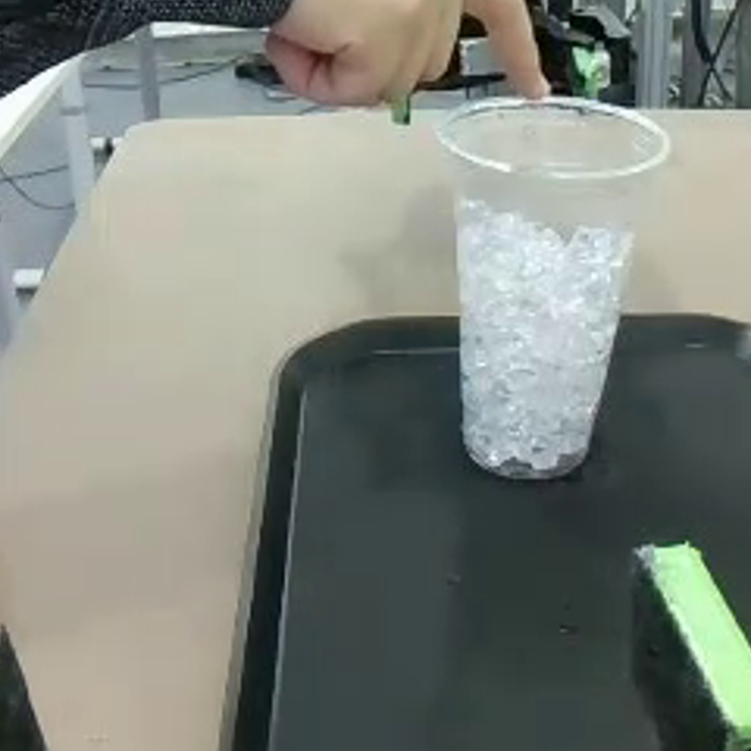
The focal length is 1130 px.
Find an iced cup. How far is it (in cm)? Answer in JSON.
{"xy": [552, 176], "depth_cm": 39.6}
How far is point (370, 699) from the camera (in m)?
0.370
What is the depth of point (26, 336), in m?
0.617
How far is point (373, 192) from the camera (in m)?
0.766
